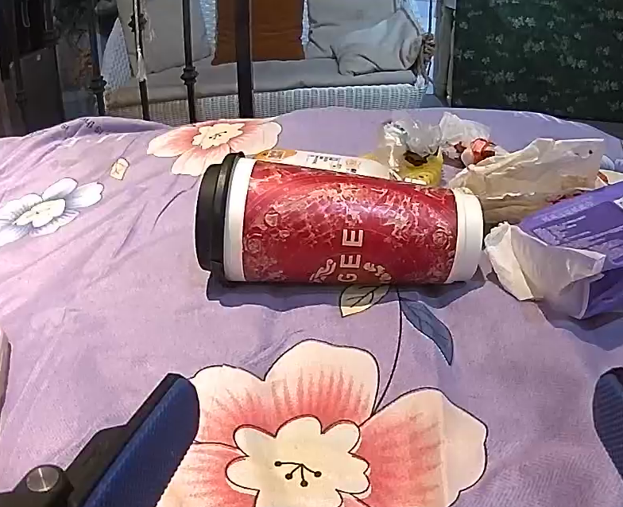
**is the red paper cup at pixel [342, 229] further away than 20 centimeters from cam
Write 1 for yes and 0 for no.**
1

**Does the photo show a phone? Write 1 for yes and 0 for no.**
0

